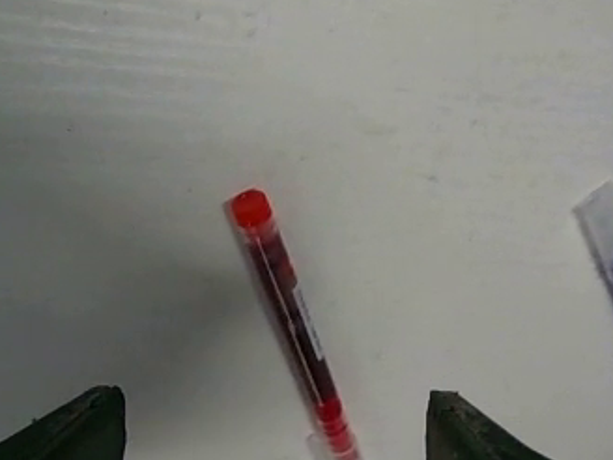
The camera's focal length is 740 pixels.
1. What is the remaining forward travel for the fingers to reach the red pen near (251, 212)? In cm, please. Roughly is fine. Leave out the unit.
6
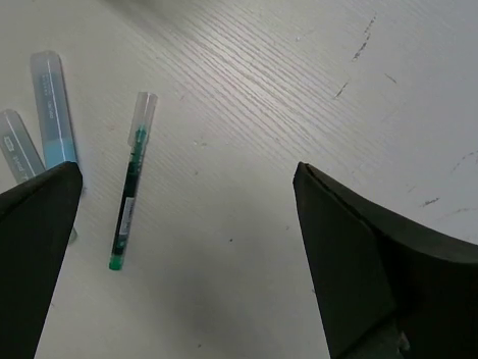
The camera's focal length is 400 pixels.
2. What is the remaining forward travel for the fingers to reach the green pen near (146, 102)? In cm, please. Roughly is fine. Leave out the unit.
14
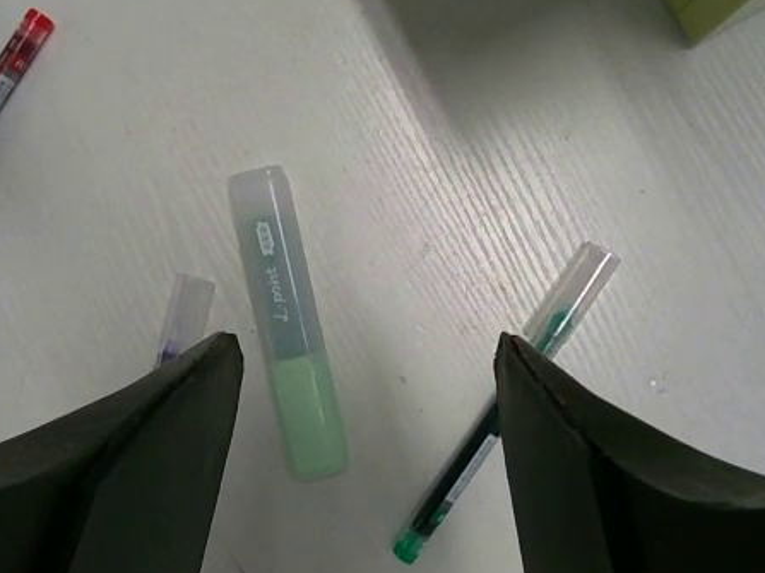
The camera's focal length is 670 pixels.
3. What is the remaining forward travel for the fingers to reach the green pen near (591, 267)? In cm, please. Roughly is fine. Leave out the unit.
9
